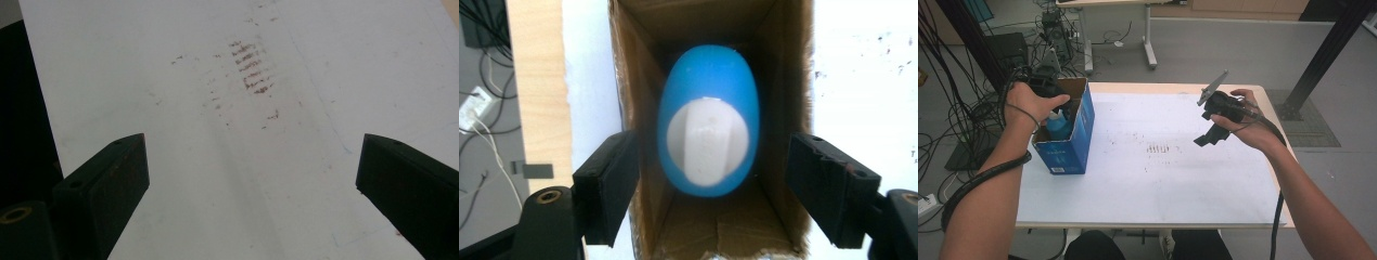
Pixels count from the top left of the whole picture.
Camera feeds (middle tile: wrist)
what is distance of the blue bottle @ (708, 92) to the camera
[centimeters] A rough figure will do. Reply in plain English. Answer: It's roughly 11 cm from the lens.
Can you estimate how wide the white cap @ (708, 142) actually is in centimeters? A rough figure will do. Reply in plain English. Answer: The white cap @ (708, 142): about 3 cm.
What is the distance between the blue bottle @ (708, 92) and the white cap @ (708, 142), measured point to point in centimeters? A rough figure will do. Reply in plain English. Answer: About 3 cm.
